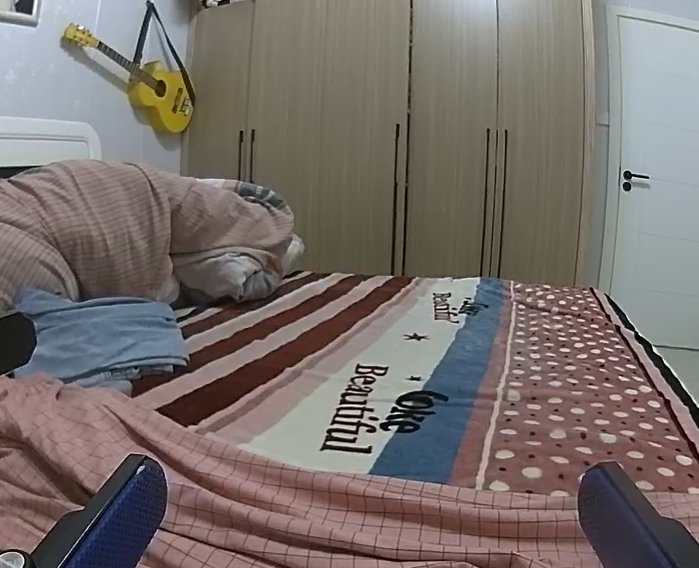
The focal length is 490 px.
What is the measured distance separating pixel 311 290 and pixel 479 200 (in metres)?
1.162

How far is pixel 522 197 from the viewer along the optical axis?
7.036ft

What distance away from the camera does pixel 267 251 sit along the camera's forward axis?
132.1 cm

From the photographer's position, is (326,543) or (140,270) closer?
(326,543)

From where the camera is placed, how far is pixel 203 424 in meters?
0.548

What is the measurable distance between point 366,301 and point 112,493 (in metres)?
1.153

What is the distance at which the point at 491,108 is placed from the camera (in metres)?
2.114

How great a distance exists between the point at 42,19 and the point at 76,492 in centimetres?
208.1

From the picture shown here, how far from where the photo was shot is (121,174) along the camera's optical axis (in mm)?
974

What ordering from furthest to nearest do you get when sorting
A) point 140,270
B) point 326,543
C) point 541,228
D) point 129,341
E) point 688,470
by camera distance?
point 541,228 → point 140,270 → point 129,341 → point 688,470 → point 326,543

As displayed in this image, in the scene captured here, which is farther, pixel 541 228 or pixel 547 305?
pixel 541 228

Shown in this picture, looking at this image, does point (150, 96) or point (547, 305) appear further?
point (150, 96)

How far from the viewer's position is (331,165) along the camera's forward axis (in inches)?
93.95

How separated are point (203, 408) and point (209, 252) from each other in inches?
25.84

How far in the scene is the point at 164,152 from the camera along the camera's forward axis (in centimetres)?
253.7

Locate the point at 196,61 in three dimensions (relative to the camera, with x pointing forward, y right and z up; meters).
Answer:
(2.532, -0.880, 1.292)

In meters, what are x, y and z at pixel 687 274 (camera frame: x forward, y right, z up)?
(2.426, 2.000, 0.097)

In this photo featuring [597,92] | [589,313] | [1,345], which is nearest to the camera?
[1,345]

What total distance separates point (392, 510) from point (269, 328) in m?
0.671

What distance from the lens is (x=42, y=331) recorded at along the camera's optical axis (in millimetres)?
677

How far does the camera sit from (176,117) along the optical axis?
8.077 ft

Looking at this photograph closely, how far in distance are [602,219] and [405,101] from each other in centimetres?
131.0

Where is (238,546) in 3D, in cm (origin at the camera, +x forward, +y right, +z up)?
(31.3, -8.2, -18.7)
